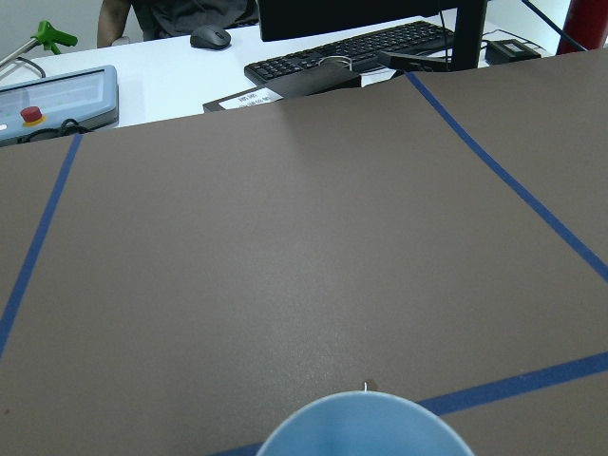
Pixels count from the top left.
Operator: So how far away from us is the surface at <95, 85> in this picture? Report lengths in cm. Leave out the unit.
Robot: 80.1
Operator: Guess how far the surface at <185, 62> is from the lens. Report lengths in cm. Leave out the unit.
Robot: 94.3
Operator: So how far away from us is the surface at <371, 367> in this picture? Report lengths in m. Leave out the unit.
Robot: 0.251
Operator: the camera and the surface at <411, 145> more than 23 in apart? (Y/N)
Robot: N
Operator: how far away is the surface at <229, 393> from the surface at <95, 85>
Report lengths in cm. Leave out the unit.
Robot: 74.1
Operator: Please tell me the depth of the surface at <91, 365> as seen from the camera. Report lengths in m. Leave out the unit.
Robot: 0.267
